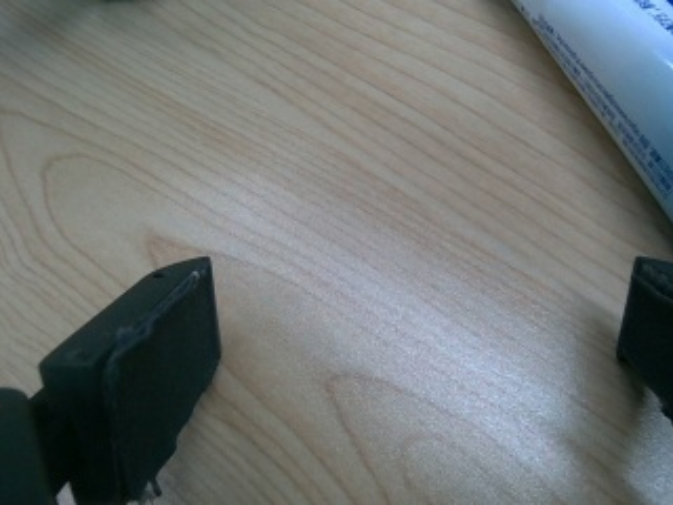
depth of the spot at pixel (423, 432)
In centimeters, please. Looking through the camera, the spot at pixel (423, 432) is about 9.1 centimetres away.
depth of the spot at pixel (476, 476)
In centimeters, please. Looking through the camera, the spot at pixel (476, 476) is about 8.6 centimetres away.
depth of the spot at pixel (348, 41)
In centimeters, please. Looking through the camera, the spot at pixel (348, 41) is about 14.7 centimetres away.
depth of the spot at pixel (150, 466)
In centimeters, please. Looking through the camera, the spot at pixel (150, 466) is about 6.8 centimetres away.
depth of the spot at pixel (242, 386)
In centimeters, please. Looking through the camera, the spot at pixel (242, 386) is about 9.9 centimetres away.
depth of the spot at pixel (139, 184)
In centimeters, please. Looking through the camera, the spot at pixel (139, 184) is about 12.7 centimetres away.
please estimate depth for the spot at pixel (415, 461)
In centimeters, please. The z-distance from the camera to the spot at pixel (415, 461) is 8.9 centimetres.
